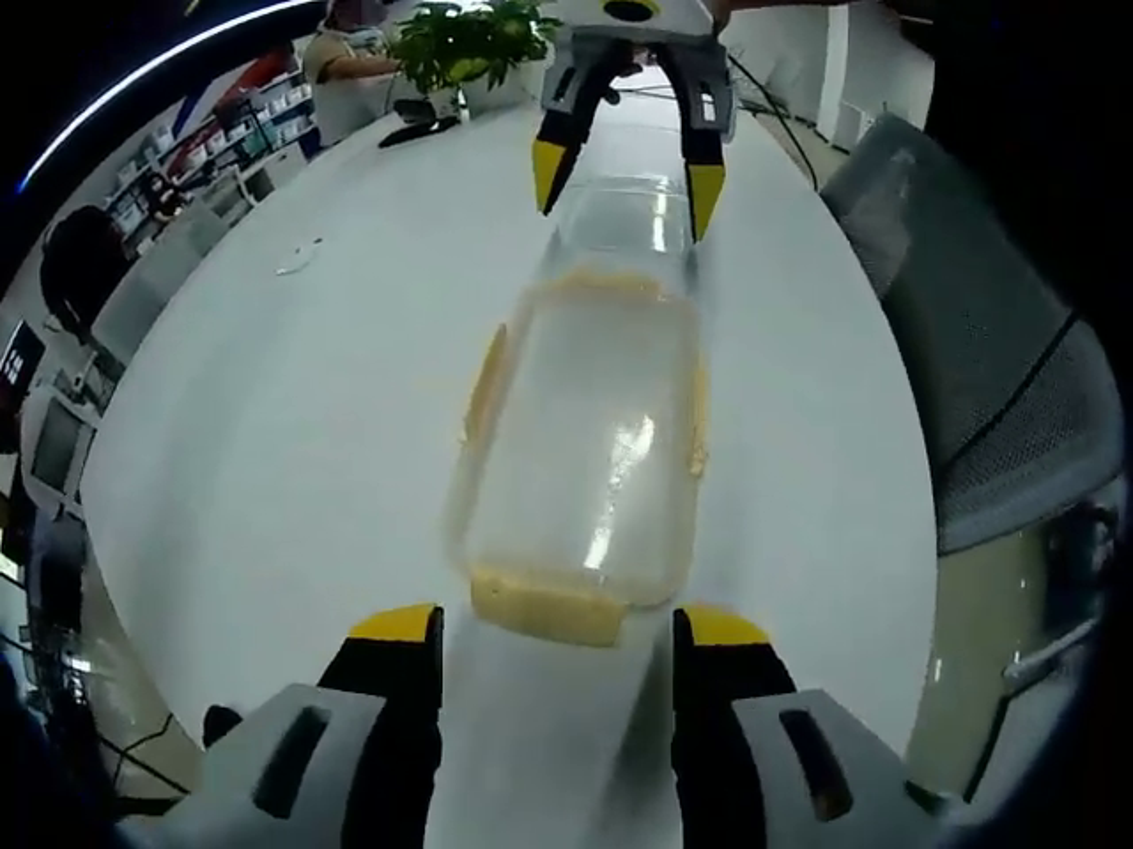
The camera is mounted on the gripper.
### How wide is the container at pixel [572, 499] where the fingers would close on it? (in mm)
About 116 millimetres across.

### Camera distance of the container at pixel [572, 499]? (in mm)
About 166 millimetres.

